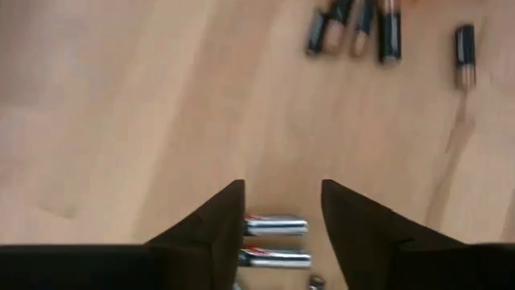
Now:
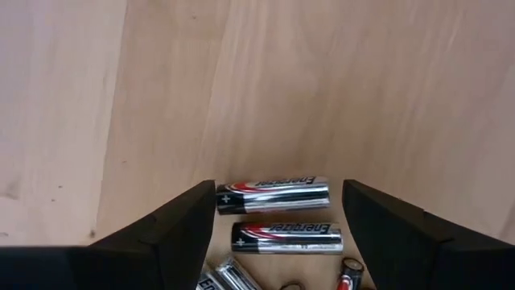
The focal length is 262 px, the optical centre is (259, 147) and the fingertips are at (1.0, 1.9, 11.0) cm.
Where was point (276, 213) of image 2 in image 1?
[267, 239]
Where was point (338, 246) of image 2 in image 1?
[307, 263]
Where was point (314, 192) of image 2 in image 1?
[293, 224]
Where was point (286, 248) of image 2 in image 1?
[273, 263]
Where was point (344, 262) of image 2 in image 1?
[311, 277]
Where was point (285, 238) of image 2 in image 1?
[272, 256]
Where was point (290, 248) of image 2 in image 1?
[276, 263]
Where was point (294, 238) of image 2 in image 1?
[278, 256]
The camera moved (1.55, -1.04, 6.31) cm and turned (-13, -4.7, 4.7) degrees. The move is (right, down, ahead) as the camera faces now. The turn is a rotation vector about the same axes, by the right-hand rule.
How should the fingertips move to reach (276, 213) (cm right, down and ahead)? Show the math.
In image 1: (267, 239)
Lens distortion: small
Without the rotation = (267, 239) rotated by (13, 4.7, -4.7) degrees = (293, 175)
Disparity in y = 175 - 213 = -38 px
Pixels from centre = 175 - 147 = 28 px
Depth = (focal length * move down - pixels from centre * move ahead) / disparity = (262 * (-1.04) - 28 * 6.31) / (-38) = (-272.48 - 176.68) / (-38) = -449.16 / (-38) = 11.8 cm
Right of the camera = (x - centre x) * depth / focal length = (276 - 259) * 11.8 / 262 = 0.8 cm
Down from the camera = (y - centre y) * depth / focal length = (213 - 147) * 11.8 / 262 = 3.0 cm
Offset = (right, down, depth) - fingertips = (0.8, 3.0, 11.8) - (1.0, 1.9, 11.0) = (-0.2, 1.1, 0.8) cm
Is that point where the fingertips would close? maybe
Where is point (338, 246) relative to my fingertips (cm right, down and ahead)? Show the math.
In image 1: (307, 263)
Lens distortion: small
Without the rotation = (307, 263) rotated by (13, 4.7, -4.7) degrees = (332, 194)
Disparity in y = 194 - 246 = -52 px
Pixels from centre = 194 - 147 = 47 px
Depth = (focal length * move down - pixels from centre * move ahead) / disparity = (262 * (-1.04) - 47 * 6.31) / (-52) = (-272.48 - 296.57) / (-52) = -569.05 / (-52) = 10.9 cm
Right of the camera = (x - centre x) * depth / focal length = (338 - 259) * 10.9 / 262 = 3.3 cm
Down from the camera = (y - centre y) * depth / focal length = (246 - 147) * 10.9 / 262 = 4.1 cm
Offset = (right, down, depth) - fingertips = (3.3, 4.1, 10.9) - (1.0, 1.9, 11.0) = (2.3, 2.2, -0.1) cm
Is that point where the fingertips would close? no
